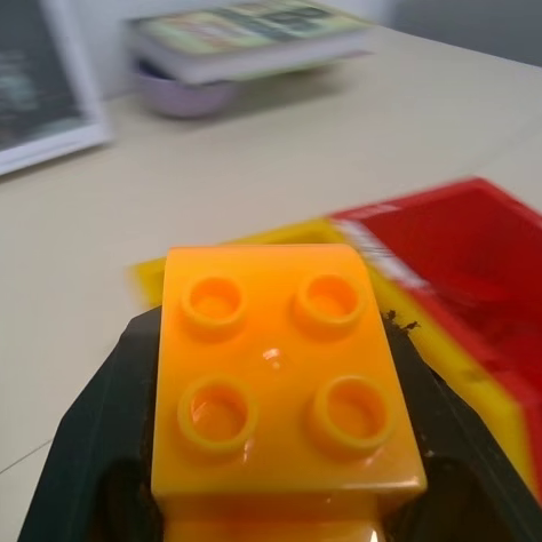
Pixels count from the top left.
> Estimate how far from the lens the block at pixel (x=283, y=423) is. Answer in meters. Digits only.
0.061
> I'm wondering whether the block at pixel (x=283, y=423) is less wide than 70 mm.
yes
